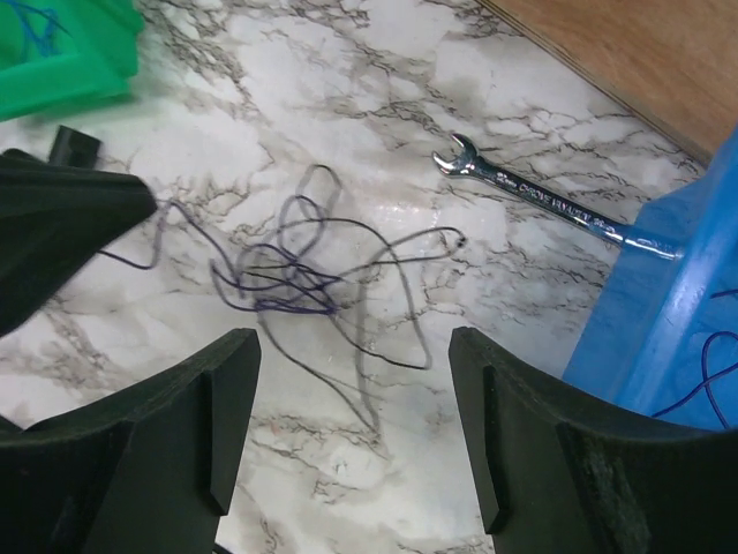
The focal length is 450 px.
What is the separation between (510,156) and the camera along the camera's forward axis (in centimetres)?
26.2

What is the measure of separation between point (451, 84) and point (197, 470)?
24.9cm

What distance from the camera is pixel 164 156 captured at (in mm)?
310

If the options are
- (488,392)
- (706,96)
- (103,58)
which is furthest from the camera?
(103,58)

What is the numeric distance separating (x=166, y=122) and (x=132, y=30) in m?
0.068

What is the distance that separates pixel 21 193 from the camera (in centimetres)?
15.0

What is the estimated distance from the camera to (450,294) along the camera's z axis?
269mm

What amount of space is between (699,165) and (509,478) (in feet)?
0.778

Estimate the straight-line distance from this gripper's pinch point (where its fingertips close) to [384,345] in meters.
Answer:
0.130

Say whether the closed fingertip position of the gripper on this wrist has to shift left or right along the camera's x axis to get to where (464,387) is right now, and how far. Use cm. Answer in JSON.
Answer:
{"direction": "right", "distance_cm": 3.3}

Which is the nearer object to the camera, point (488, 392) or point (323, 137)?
point (488, 392)

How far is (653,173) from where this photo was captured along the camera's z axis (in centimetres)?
24.7

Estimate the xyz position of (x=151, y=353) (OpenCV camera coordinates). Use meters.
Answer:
(-0.152, 0.051, 0.311)

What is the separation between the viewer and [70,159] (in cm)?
30.3

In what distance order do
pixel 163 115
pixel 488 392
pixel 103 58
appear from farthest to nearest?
pixel 163 115 → pixel 103 58 → pixel 488 392

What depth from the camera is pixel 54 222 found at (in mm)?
162

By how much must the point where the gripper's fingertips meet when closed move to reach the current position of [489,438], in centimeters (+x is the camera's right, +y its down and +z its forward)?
(3.3, 1.7, -4.6)

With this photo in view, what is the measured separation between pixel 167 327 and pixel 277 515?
0.144 metres

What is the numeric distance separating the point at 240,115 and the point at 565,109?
20.3cm

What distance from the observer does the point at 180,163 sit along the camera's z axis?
30.8cm

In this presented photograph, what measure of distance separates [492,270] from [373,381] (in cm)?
9.8

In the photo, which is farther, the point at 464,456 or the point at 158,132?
the point at 158,132

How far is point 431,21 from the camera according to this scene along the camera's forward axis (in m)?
0.273

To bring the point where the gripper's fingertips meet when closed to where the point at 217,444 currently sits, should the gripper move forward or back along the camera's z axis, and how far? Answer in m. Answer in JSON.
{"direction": "back", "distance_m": 0.042}

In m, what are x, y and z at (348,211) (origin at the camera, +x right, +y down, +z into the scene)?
(-0.014, -0.042, 0.283)

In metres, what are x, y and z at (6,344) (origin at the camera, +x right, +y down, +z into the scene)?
(-0.276, 0.049, 0.337)
